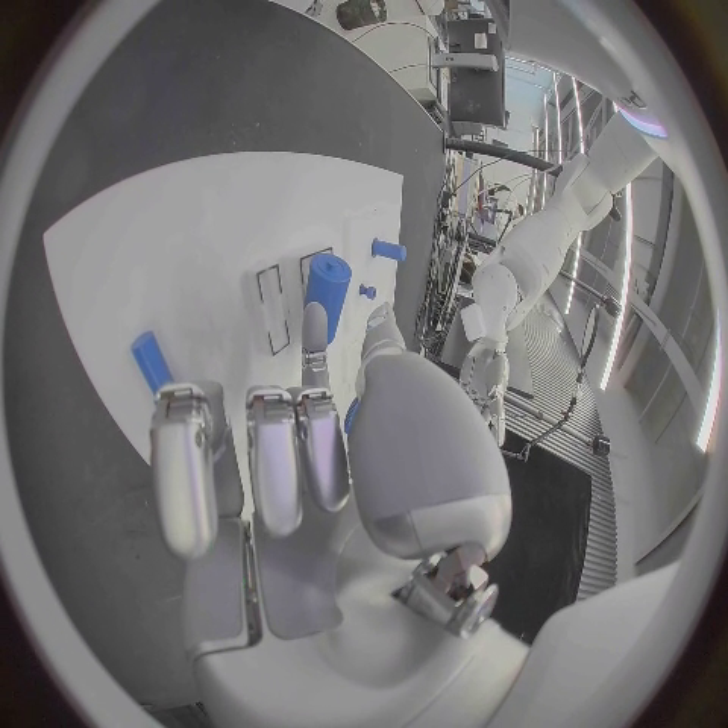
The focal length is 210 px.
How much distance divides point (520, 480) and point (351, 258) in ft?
4.15

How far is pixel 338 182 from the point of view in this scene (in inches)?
6.79

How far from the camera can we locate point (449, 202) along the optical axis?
1.731 feet

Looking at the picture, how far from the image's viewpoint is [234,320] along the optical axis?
127mm

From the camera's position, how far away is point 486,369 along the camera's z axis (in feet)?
1.08

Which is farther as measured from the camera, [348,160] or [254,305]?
[348,160]

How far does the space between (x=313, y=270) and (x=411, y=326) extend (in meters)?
0.47

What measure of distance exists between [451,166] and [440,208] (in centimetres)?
14.3

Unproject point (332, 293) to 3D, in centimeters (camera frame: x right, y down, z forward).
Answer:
(-2.0, -4.5, 16.0)

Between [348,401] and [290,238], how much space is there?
22.2cm

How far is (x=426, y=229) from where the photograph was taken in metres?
0.47

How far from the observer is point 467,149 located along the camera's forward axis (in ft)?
1.29

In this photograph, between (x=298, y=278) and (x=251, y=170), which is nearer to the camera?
(x=251, y=170)

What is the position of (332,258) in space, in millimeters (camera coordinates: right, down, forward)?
(-21, -70, 161)

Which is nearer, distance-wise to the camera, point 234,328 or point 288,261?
point 234,328

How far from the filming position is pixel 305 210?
5.95 inches

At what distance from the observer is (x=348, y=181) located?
0.18 m

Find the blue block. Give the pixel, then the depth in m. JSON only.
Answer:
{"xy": [326, 281], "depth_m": 0.154}
